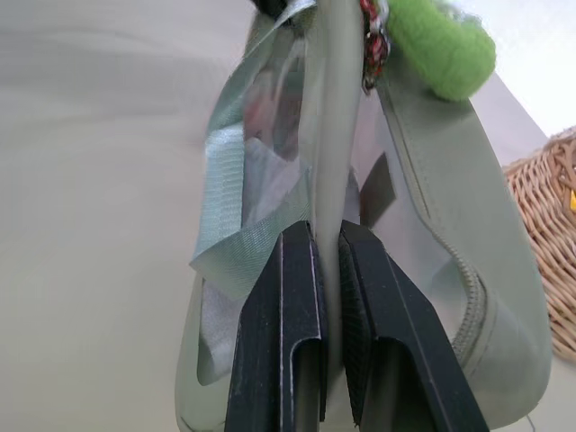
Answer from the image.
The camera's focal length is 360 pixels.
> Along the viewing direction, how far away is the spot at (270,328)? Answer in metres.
0.06 m
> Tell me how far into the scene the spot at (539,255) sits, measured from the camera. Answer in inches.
11 in
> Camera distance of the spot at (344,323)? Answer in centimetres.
7 cm
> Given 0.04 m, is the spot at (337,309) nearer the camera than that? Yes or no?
no
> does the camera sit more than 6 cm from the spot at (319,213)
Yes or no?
yes
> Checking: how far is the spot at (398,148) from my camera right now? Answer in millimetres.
120 mm
